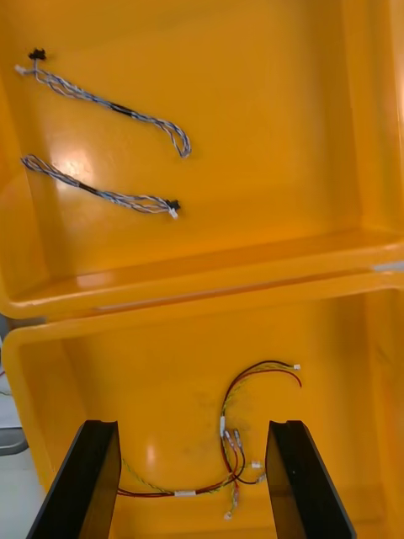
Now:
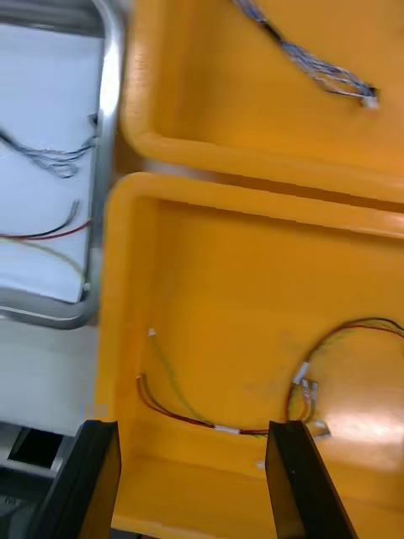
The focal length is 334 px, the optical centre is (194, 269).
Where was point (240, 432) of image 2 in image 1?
[196, 492]
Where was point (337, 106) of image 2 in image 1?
[156, 220]
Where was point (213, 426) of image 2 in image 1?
[173, 494]
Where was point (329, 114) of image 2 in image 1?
[153, 227]
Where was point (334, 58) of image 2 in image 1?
[139, 190]
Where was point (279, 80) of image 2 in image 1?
[108, 217]
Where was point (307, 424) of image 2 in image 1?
[248, 467]
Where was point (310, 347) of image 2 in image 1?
[220, 402]
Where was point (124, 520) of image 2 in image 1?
out of view
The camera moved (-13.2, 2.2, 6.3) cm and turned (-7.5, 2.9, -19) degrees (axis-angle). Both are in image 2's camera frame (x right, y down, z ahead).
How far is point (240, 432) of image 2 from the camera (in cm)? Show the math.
In image 1: (196, 492)
Lens distortion: small
Corrected for the turn = (196, 492) rotated by (7.5, -2.9, 19) degrees = (119, 422)
Shift in x = 119 − 240 = -121 px
Pixels from centre = 119 − 194 = -75 px
Depth = (focal length × move right − pixels from centre × move ahead) / shift = (334 × (-13.2) − (-75) × 6.3) / (-121) = (-4408.8 − (-472.5)) / (-121) = -3936.3 / (-121) = 32.5 cm
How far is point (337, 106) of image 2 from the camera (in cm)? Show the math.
In image 1: (156, 220)
Lens distortion: small
Corrected for the turn = (156, 220) rotated by (7.5, -2.9, 19) degrees = (164, 162)
Shift in x = 164 − 337 = -173 px
Pixels from centre = 164 − 194 = -30 px
Depth = (focal length × move right − pixels from centre × move ahead) / shift = (334 × (-13.2) − (-30) × 6.3) / (-173) = (-4408.8 − (-189)) / (-173) = -4219.8 / (-173) = 24.4 cm
